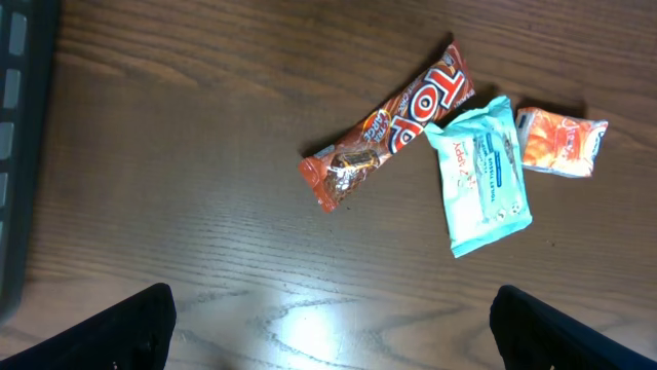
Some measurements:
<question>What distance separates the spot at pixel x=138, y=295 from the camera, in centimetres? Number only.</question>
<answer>8.3</answer>
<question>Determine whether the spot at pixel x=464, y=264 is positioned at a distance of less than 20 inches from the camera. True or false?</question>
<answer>true</answer>
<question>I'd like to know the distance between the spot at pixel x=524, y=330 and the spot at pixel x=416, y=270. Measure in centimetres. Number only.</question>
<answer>25.6</answer>
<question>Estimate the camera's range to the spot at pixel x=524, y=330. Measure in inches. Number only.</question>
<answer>3.1</answer>
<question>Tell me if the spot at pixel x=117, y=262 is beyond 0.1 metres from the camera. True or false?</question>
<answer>true</answer>
